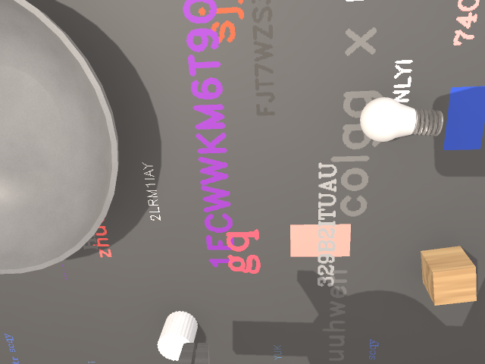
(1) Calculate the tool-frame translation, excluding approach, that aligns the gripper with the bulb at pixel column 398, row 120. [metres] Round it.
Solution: Right 0.09 metres, then up 0.05 metres
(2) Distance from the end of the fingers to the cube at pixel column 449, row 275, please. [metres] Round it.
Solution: ~0.17 metres
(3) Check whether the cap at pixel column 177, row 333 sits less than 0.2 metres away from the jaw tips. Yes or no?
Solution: Yes
